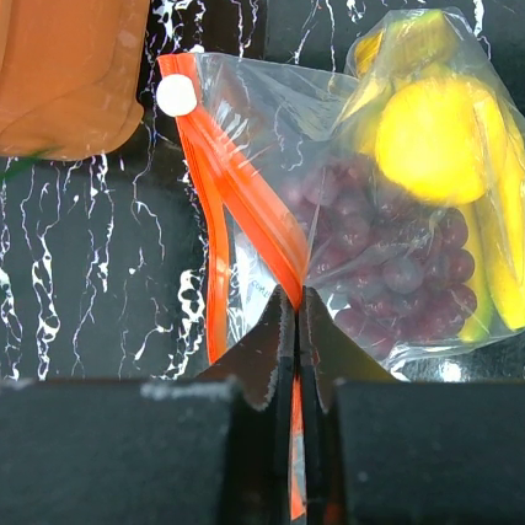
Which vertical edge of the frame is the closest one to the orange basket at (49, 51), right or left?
Left
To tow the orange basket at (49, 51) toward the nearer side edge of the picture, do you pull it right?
No
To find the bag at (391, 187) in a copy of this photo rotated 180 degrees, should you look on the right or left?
Left
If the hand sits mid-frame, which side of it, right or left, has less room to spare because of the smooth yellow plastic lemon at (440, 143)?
Right
